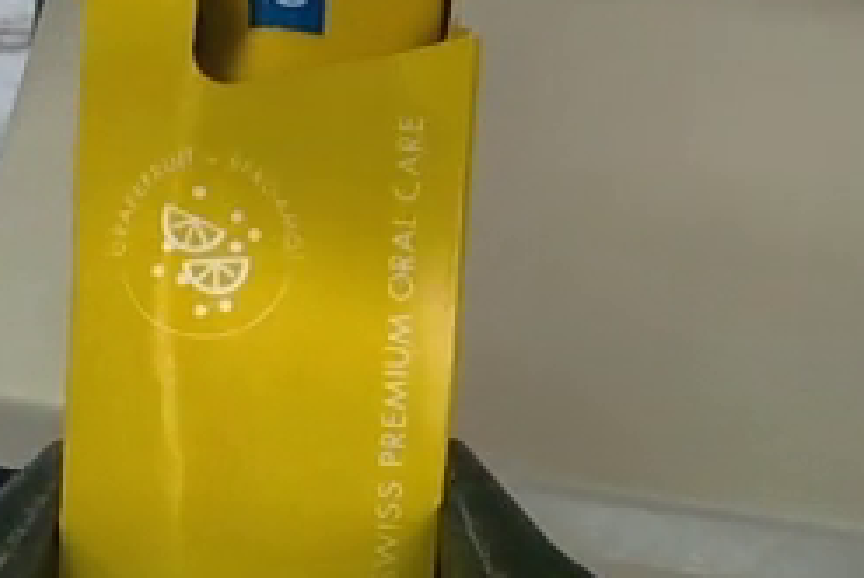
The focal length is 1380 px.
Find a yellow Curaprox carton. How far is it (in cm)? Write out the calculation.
Pixel: (278, 176)
Endpoints: (81, 92), (470, 106)
Apparent size = sqrt((470 - 81)**2 + (106 - 92)**2) = 389 px
Actual size ~ 3.4 cm
Depth = focal length * actual size / apparent size = 1380 * 3.4 / 389 = 12.1 cm
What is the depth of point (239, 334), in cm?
11.9
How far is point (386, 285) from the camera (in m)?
0.122
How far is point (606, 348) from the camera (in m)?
0.185
